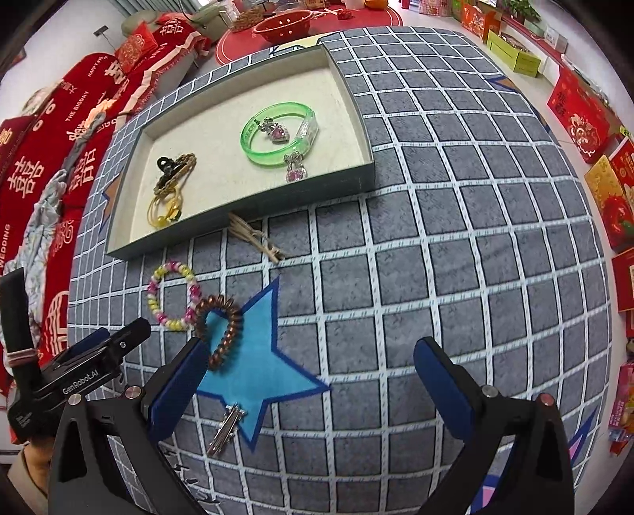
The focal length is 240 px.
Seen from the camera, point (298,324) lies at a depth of 16.8 cm.
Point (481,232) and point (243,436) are 24.2 cm apart.
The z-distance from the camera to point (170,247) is 21.7 cm.
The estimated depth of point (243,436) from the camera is 15.8 cm.
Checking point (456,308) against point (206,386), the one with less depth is point (456,308).
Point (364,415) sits 14.1 cm from the camera.
